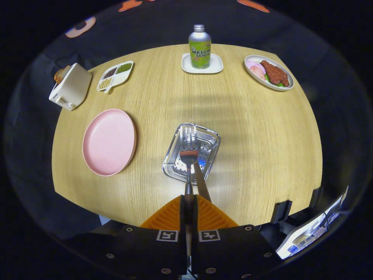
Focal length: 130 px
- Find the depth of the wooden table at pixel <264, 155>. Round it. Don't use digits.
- Eleven inches
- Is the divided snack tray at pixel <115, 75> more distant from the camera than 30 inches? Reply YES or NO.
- NO
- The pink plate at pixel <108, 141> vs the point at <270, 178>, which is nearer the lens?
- The point at <270, 178>
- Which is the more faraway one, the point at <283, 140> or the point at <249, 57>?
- The point at <249, 57>
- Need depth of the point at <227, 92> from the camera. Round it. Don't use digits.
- Thirteen inches
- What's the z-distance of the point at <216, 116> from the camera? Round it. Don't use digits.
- Twelve inches
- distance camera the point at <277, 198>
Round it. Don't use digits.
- Ten inches
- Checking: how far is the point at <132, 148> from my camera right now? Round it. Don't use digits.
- Twelve inches
